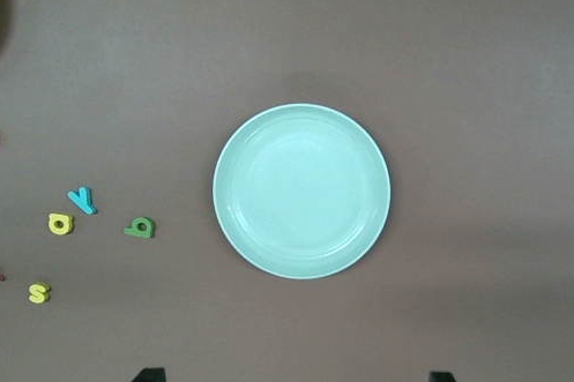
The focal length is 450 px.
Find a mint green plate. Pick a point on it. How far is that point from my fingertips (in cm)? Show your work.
Where the fingertips would meet: pixel (301, 381), depth: about 16.4 cm
Mint green plate: pixel (300, 185), depth: about 52.1 cm
Forward = object depth - fingertip depth = 52.1 - 16.4 = 35.7 cm
Right of the fingertips: about -2.4 cm
Down from the fingertips: about -9.9 cm
Total distance = sqrt(forward^2 + right^2 + down^2) = sqrt(35.7^2 + (-2.4)^2 + (-9.9)^2) = 37.1 cm
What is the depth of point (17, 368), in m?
0.582
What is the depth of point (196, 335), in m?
0.567
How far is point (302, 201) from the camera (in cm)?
52.5
